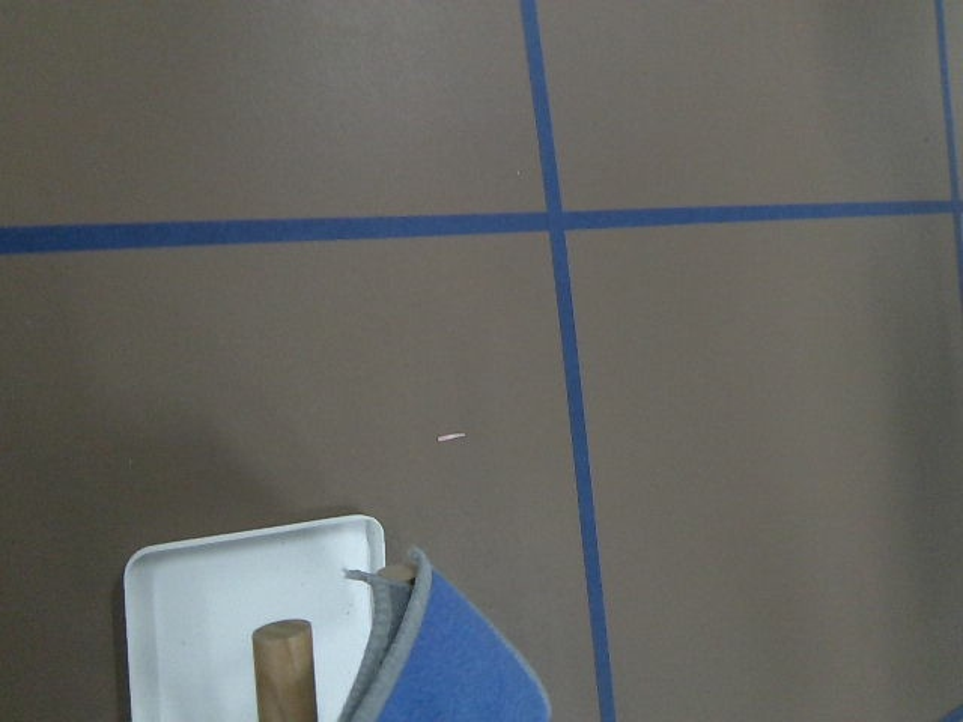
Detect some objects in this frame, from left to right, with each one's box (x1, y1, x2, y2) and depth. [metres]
- white tray: [125, 516, 385, 722]; 0.292 m
- wooden cylinder: [253, 620, 317, 722]; 0.178 m

